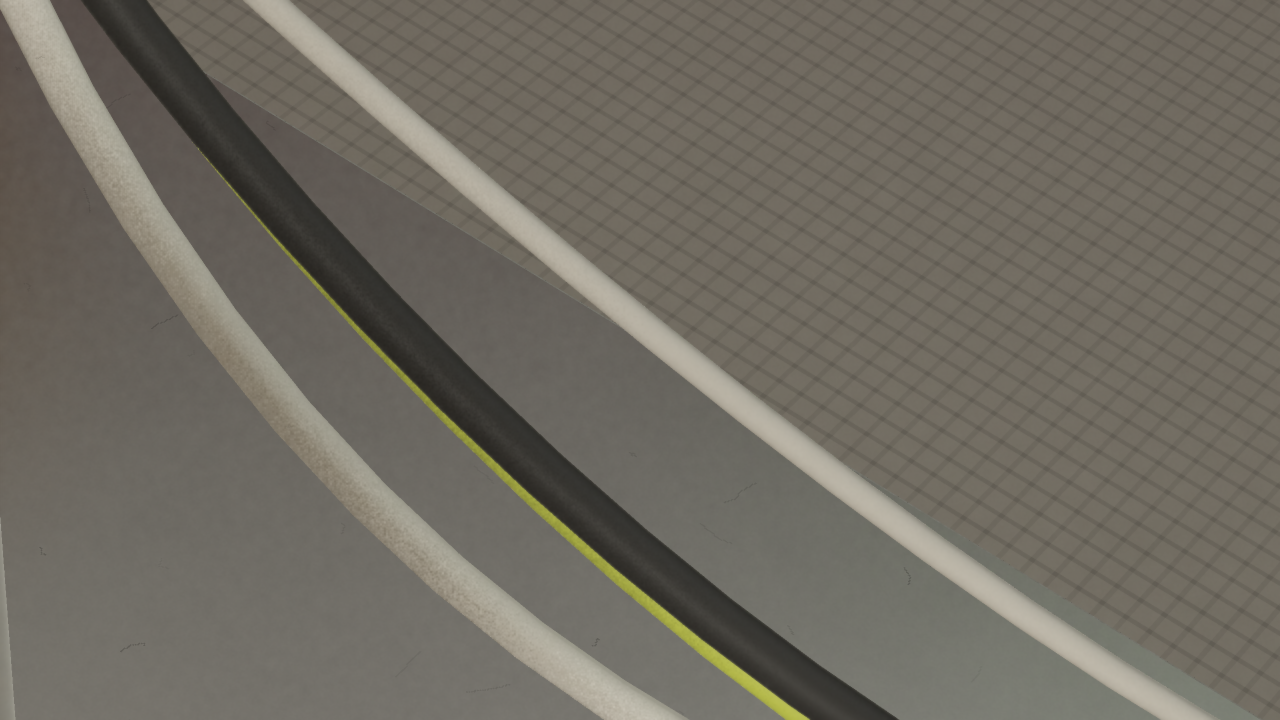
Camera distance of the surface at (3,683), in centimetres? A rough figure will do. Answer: 72 centimeters
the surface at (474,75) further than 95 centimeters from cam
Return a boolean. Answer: True
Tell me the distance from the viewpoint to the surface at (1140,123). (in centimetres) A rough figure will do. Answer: 222 centimeters
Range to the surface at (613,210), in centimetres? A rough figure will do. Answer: 214 centimeters
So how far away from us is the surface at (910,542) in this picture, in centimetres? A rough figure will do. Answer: 57 centimeters
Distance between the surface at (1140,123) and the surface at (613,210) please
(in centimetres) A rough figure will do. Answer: 33 centimeters
